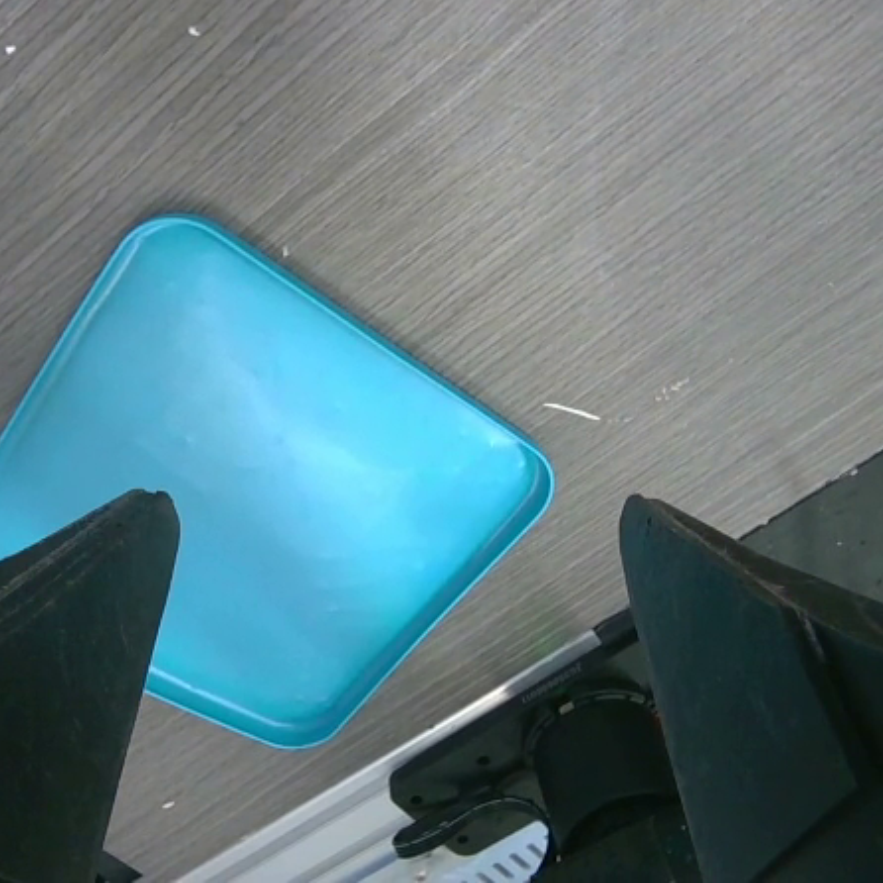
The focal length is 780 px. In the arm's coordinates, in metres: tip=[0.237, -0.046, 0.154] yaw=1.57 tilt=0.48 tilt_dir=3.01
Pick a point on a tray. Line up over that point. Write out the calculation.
Tray: pixel (343, 488)
Spot straight below the gripper: (372, 307)
Error right in the image ≈ -0.012 m
Error up in the image ≈ -0.074 m
Image right, in the arm's axes = (cos(yaw), sin(yaw)) = (cos(1.57), sin(1.57)) = (0.001, 1.000)
Image up, in the arm's axes = (-sin(yaw), cos(yaw)) = (-1.000, 0.001)
Move = error right × image right + error up × image up = -0.012 × (0.001, 1.000) + (-0.074) × (-1.000, 0.001) = (0.074, -0.012) m
New position = tip + move = (0.237, -0.046) + (0.074, -0.012) = (0.311, -0.058) m
Distance to move = √(0.074² + (-0.012)²) = 0.075 m
Lined up to begin with (within 0.02 m)? 0.075 ≥ 0.02, so no
